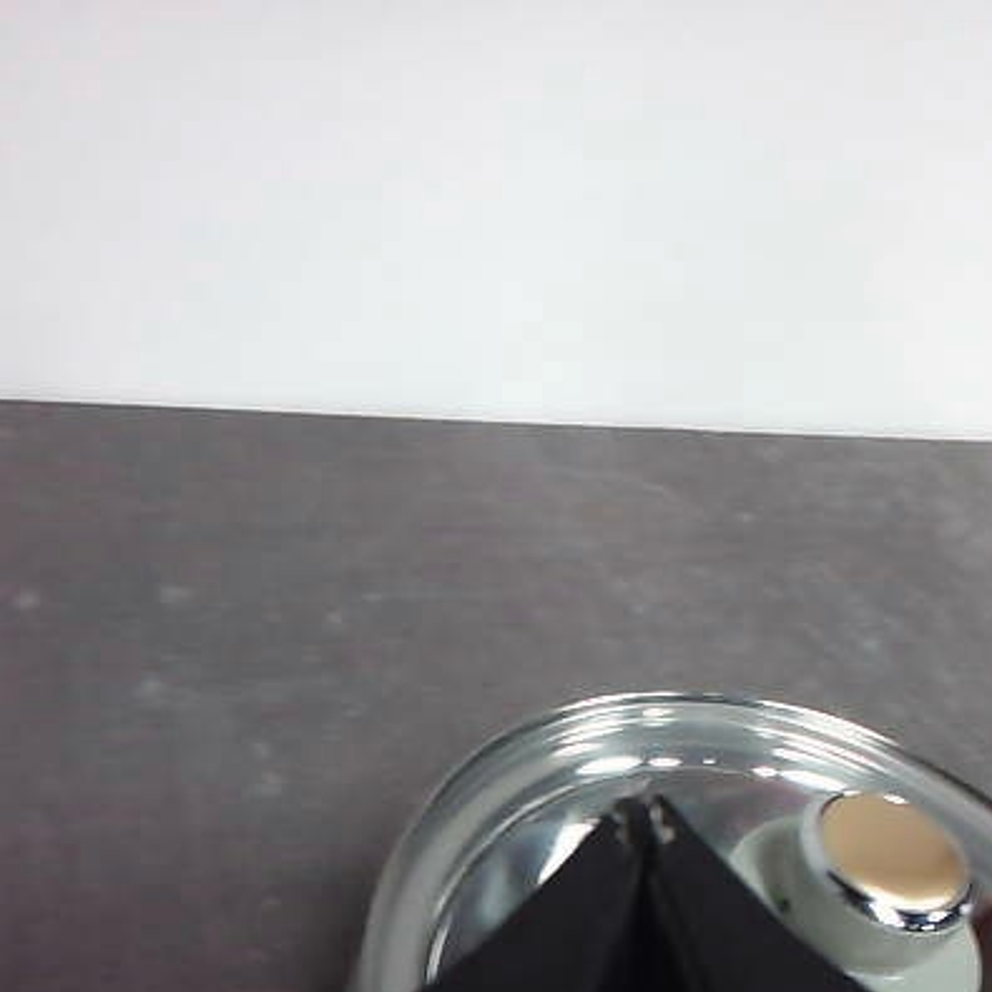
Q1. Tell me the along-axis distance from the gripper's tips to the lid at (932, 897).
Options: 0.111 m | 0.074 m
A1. 0.111 m

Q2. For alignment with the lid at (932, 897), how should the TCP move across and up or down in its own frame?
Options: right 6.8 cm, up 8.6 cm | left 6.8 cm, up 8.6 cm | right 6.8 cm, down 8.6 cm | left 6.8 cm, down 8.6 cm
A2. right 6.8 cm, down 8.6 cm

